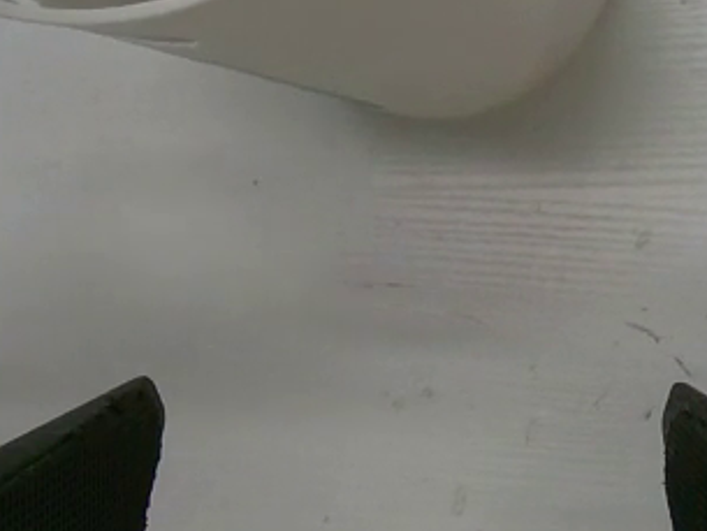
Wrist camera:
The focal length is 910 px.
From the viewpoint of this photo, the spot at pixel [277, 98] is 0.448 metres away.
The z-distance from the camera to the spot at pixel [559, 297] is 0.396 metres.
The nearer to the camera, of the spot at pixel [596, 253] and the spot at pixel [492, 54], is the spot at pixel [492, 54].
